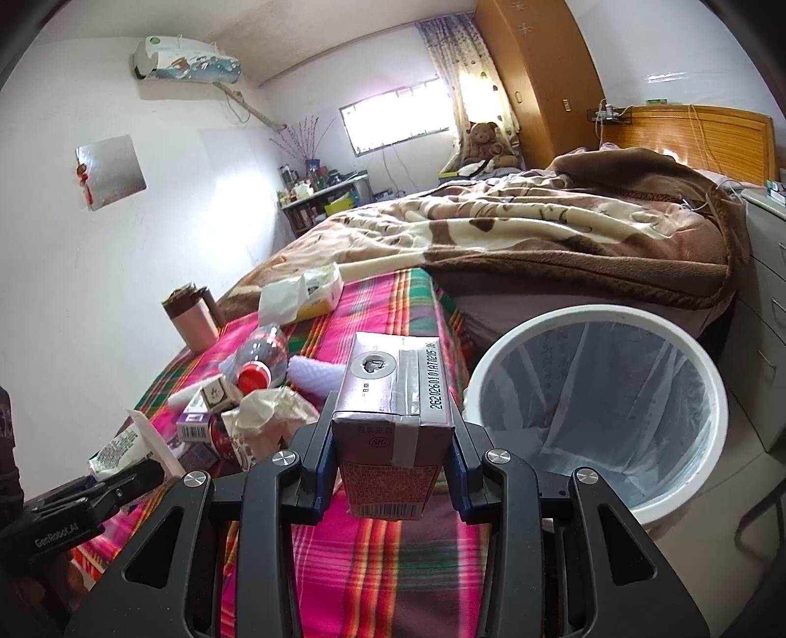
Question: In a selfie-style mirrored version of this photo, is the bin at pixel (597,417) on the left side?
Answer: yes

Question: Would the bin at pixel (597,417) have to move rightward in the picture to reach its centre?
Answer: no

